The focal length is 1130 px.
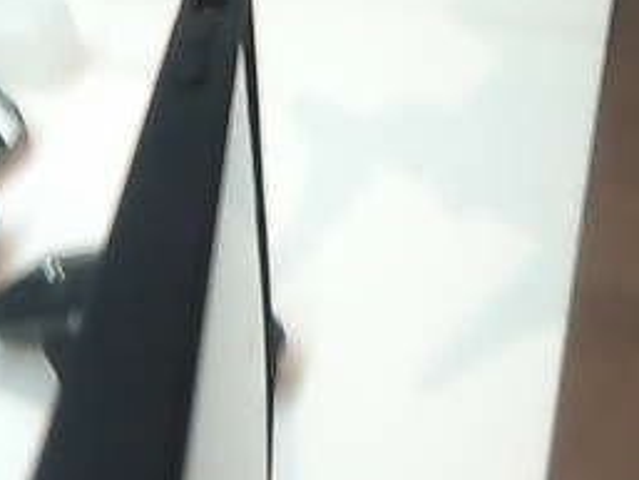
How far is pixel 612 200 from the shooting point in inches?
64.94

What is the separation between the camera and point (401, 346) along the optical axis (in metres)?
0.46

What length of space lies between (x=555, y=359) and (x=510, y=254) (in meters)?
0.06

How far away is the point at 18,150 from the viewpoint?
551 millimetres

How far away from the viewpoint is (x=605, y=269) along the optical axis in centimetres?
154.6

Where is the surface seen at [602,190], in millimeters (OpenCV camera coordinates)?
(414, -73, 1663)

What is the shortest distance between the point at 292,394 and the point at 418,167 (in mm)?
155

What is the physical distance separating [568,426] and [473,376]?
0.96 metres

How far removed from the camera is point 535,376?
1.474 feet

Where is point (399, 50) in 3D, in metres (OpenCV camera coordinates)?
(0.044, -0.106, 0.626)

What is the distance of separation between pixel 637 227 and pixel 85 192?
1212 mm

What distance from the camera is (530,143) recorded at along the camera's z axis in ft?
1.85

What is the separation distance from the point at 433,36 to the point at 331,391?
269 mm

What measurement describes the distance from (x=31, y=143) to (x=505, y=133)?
239mm

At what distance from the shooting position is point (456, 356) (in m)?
0.46

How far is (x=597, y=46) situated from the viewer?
0.63m

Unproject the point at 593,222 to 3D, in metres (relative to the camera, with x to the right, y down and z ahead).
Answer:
(0.387, -0.025, 1.613)

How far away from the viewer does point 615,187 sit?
166.8 cm
